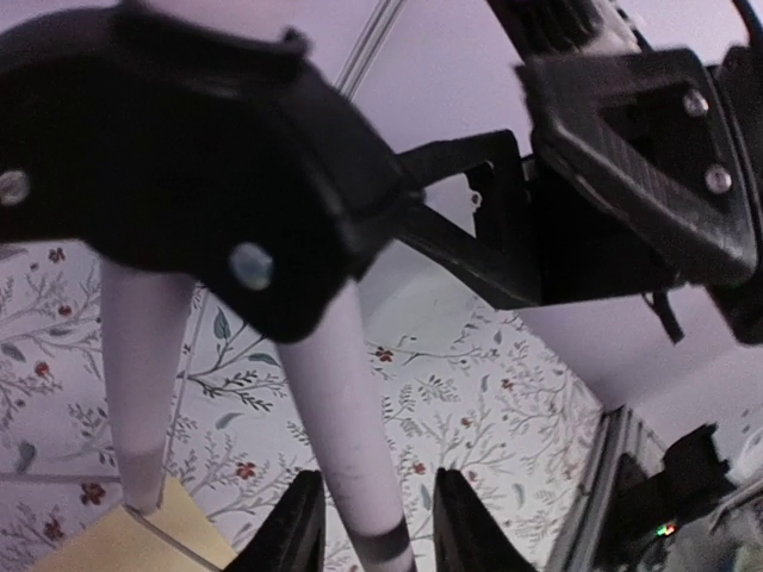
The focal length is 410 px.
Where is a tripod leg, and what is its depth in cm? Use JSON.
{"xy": [337, 399], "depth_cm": 5.6}
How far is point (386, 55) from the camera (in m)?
0.648
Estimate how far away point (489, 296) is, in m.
0.135
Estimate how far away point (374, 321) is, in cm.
37.5
